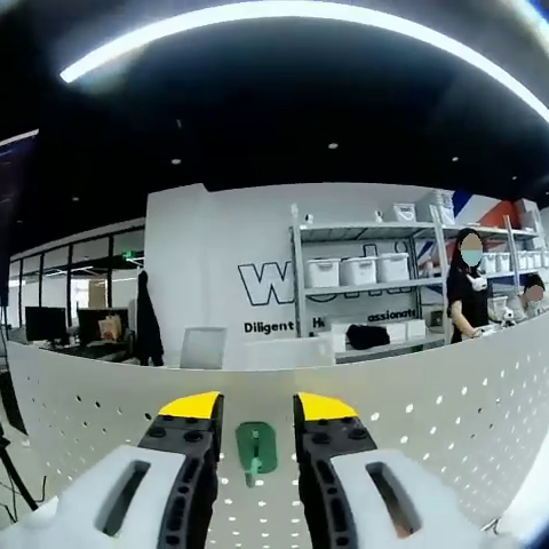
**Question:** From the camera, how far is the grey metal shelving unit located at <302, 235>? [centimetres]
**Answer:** 224.7

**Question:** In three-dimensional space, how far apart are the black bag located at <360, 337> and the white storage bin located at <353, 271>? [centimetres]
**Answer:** 59.5

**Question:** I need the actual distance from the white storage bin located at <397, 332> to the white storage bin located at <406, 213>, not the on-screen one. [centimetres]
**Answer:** 124.4

